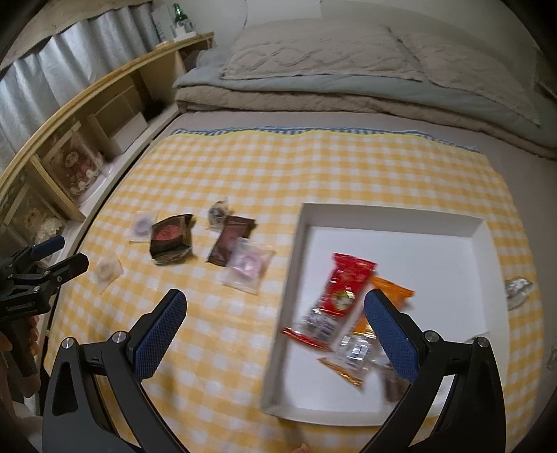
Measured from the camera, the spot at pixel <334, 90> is 51 centimeters away.
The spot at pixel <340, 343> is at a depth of 19 centimeters.
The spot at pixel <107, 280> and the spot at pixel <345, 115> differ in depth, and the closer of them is the spot at pixel <107, 280>.
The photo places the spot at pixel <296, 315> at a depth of 24 centimeters.
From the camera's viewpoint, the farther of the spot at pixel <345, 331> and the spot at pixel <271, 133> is the spot at pixel <271, 133>.
